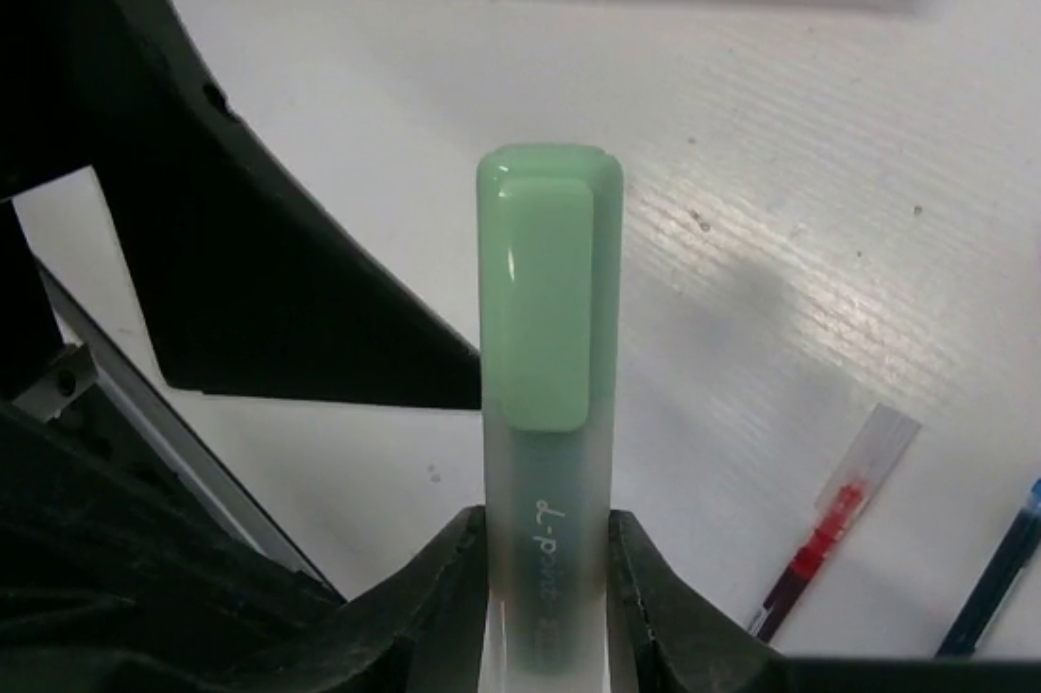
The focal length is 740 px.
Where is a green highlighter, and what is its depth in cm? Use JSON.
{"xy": [548, 197], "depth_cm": 11.2}
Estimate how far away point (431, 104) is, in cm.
34.0
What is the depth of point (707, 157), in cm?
28.1
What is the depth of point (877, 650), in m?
0.25
